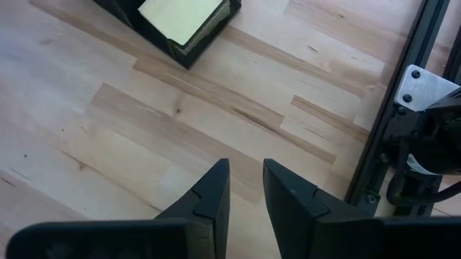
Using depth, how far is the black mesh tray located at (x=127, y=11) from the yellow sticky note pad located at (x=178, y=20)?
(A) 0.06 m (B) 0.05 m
A
